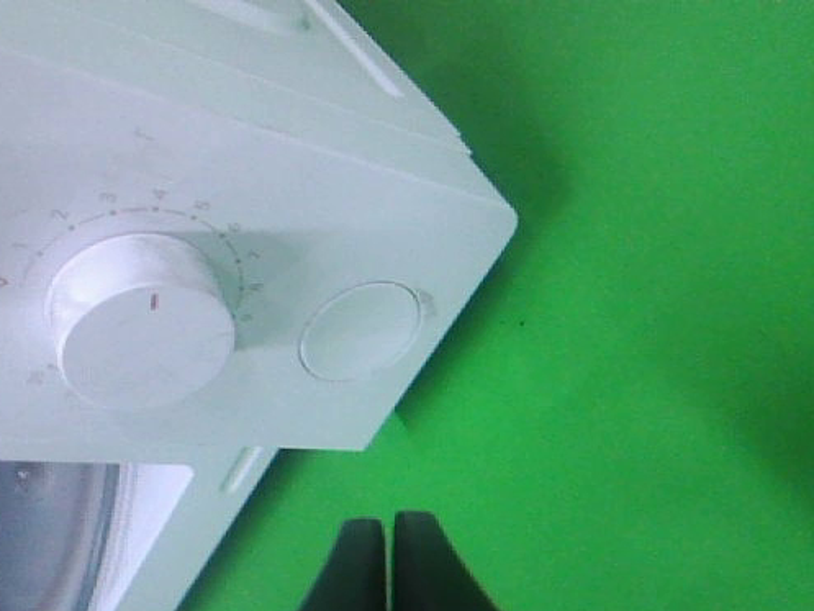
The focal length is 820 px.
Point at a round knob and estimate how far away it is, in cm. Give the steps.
Position in the image: (141, 321)
Edges: (100, 241), (171, 403)
Size in pixels = √((171 - 100)² + (403 - 241)²) = 177 px
True size ≈ 3.8 cm
Distance from the camera = focal length × true size / size in pixels = 820 × 3.8 / 177 = 17.6 cm
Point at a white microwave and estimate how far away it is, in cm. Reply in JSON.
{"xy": [253, 130], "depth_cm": 16.4}
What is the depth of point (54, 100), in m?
0.143
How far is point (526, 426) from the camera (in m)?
0.223
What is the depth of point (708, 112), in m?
0.197
